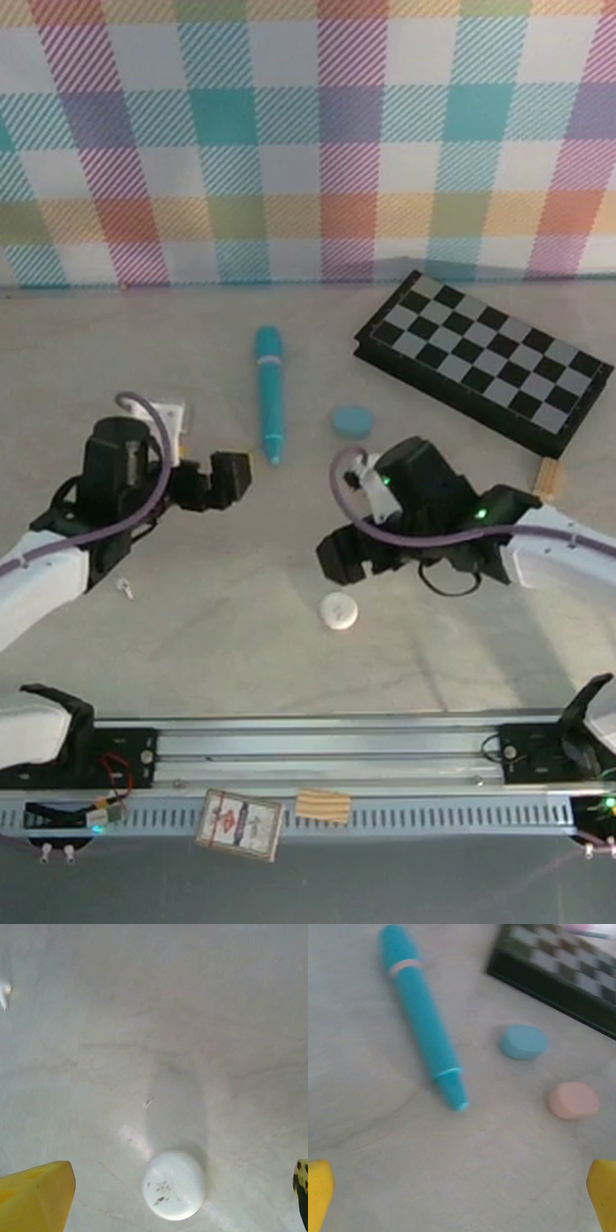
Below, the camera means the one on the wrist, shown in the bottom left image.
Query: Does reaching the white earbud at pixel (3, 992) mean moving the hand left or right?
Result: left
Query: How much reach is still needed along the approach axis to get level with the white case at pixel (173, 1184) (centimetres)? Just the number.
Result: 5.9
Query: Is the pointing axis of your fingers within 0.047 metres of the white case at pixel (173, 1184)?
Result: no
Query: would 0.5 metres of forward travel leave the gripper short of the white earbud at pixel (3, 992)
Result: no
